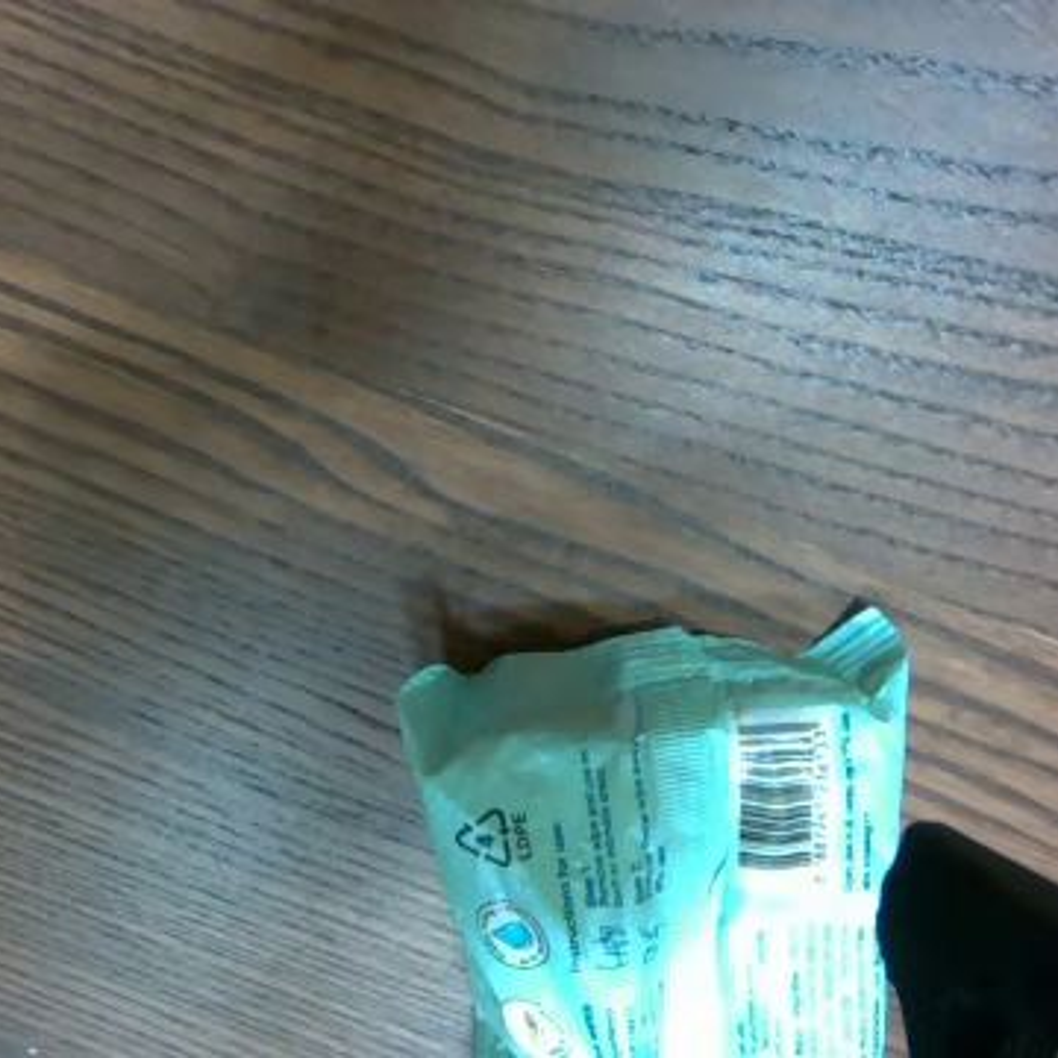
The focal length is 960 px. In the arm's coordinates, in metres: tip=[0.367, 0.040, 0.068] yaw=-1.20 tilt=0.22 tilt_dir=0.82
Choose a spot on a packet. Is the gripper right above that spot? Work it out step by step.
Packet: pixel (656, 768)
Where the gripper would land: (441, 612)
Gap right in the image ≈ 0.036 m
Gap up in the image ≈ -0.018 m
Image right, in the arm's axes = (cos(yaw), sin(yaw)) = (cos(-1.20), sin(-1.20)) = (0.362, -0.932)
Image up, in the arm's axes = (-sin(yaw), cos(yaw)) = (0.932, 0.362)
Move = gap right × image right + gap up × image up = 0.036 × (0.362, -0.932) + (-0.018) × (0.932, 0.362) = (-0.004, -0.040) m
New position = tip + move = (0.367, 0.040) + (-0.004, -0.040) = (0.363, 0.000) m
Length of the move = √((-0.004)² + (-0.040)²) = 0.040 m
Lined up (within 0.02 m)? 0.040 ≥ 0.02, so no
